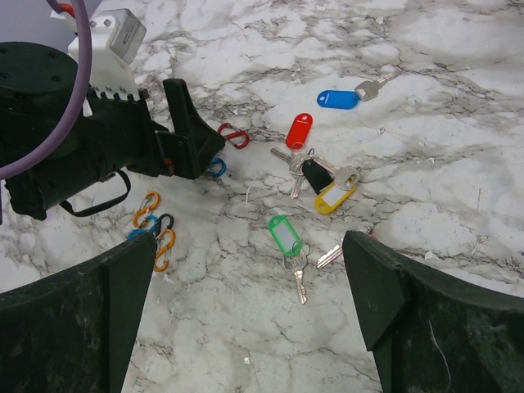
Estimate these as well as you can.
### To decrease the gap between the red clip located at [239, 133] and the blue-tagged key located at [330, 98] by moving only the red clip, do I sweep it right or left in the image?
right

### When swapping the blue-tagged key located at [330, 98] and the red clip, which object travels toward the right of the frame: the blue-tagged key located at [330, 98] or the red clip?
the red clip

